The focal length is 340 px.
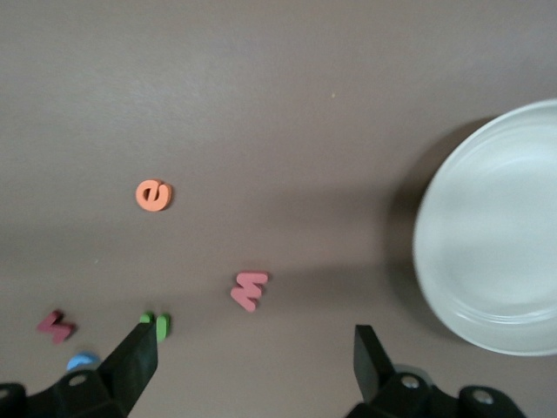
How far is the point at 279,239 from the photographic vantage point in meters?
0.281

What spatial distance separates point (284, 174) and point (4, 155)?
0.228 meters

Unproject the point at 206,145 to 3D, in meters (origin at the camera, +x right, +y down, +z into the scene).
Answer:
(-0.059, -0.051, 0.267)

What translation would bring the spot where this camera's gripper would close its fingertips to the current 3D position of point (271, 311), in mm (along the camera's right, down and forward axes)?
(3, 28, 130)

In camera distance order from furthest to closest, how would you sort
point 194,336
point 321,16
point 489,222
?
point 194,336, point 489,222, point 321,16

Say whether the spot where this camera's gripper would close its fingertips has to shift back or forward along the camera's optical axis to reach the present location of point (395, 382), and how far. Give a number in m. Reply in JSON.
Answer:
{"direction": "back", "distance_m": 0.059}

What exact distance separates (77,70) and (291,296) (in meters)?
0.250

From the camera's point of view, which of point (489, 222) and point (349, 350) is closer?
point (489, 222)

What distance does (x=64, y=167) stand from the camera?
0.272m

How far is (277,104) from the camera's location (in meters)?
0.261

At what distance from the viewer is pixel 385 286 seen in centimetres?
28.7

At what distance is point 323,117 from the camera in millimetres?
262

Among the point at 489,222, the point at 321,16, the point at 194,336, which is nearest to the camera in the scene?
the point at 321,16

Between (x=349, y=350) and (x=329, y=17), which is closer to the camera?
(x=329, y=17)

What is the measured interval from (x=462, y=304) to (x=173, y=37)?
1.032ft

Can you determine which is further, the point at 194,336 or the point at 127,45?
the point at 194,336

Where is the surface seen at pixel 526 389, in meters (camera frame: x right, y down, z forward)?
(0.224, 0.163, 0.304)

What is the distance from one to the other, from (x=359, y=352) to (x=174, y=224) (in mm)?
193

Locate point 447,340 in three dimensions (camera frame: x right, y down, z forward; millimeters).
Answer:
(148, 116, 297)

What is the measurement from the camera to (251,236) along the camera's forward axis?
281 mm

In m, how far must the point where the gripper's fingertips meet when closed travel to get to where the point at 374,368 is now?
0.065

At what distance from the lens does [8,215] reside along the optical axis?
11.05 inches

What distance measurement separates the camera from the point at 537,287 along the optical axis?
0.928 feet

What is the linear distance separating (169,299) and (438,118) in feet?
0.877

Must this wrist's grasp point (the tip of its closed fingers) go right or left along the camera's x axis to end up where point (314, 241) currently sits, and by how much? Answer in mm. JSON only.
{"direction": "right", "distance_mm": 39}

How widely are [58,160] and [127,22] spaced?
0.122m

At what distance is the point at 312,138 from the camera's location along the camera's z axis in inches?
10.43
